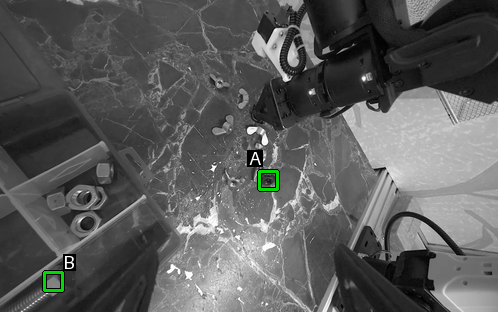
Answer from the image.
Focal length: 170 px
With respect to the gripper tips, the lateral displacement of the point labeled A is 0.041 m to the right.
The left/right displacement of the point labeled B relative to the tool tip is 0.177 m to the left.
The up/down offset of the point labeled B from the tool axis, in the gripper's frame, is 0.081 m down.
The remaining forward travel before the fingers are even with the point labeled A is 0.207 m.
